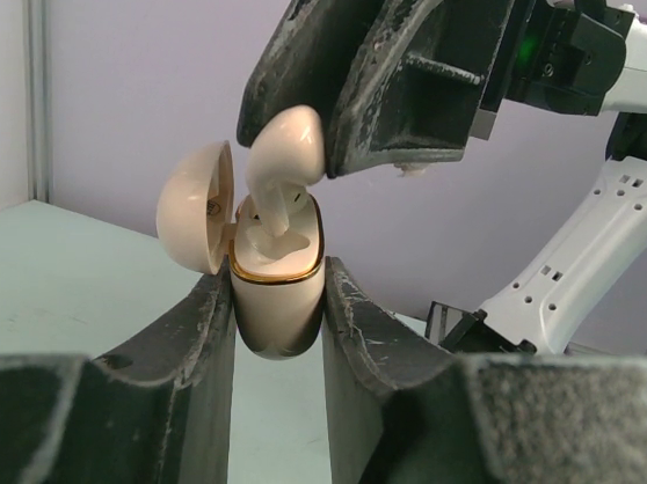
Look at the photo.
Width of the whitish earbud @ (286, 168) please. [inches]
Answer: 0.5 in
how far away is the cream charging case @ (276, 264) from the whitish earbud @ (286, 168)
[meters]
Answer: 0.027 m
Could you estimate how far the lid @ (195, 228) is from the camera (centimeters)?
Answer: 10.8 cm
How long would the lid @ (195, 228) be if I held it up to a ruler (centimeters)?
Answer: 2.9 cm
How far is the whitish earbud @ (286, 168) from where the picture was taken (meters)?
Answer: 0.094 m
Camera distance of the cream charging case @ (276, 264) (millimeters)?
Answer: 112 mm
